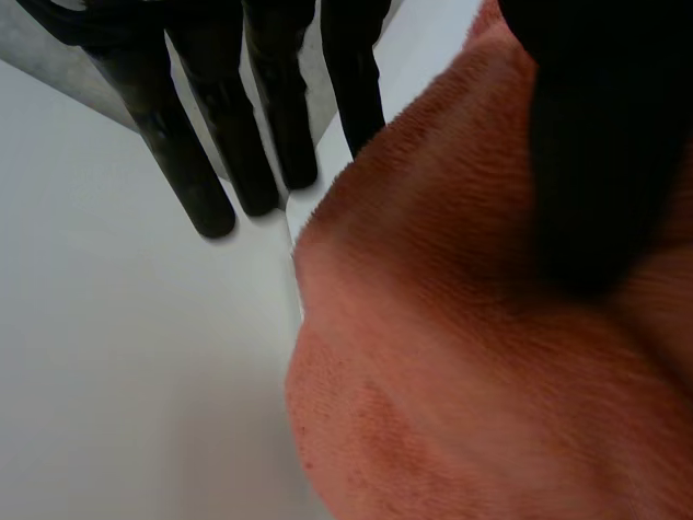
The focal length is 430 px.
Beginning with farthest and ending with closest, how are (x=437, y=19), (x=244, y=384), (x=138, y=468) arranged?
(x=437, y=19)
(x=244, y=384)
(x=138, y=468)

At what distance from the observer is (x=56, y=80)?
490mm

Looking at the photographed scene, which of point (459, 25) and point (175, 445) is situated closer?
point (175, 445)

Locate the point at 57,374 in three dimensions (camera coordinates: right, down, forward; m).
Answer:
(-0.170, 0.068, 0.250)

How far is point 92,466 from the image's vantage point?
8.93 inches

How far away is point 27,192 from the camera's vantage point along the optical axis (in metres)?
0.34

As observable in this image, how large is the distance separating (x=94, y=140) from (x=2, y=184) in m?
0.13

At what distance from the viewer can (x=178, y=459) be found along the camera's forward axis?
0.825 ft

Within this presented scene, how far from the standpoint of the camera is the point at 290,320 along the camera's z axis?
364mm

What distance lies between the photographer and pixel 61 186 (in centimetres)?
36.4

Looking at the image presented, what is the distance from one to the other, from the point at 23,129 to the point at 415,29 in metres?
0.39

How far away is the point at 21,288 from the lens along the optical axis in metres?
0.28

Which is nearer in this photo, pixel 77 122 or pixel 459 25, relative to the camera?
pixel 459 25

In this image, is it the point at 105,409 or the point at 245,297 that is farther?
the point at 245,297

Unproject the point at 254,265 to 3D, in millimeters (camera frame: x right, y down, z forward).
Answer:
(-85, 5, 401)

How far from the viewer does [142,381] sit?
27.2 cm

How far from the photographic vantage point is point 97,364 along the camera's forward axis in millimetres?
266

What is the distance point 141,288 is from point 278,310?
10.9 cm

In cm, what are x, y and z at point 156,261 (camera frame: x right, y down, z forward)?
(-15.6, 0.1, 35.1)

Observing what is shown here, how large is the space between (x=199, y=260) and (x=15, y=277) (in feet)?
0.43

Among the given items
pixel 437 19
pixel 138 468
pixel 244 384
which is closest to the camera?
pixel 138 468

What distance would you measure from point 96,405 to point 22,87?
1.271 ft

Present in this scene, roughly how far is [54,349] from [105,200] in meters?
0.16
